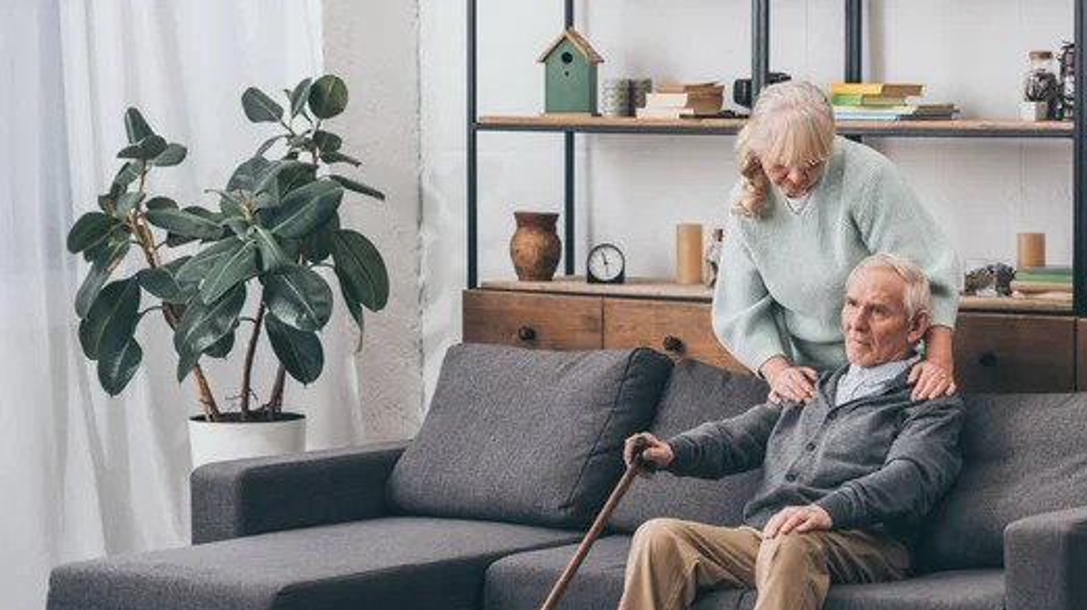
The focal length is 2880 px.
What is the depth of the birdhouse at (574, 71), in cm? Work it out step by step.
Opposite edges: (570, 27), (570, 114)
Physical size ~ 22.3 cm
Size in pixels = 114 - 27 = 87 px
Depth = focal length * physical size / size in pixels = 2880 * 22.3 / 87 = 738.2 cm
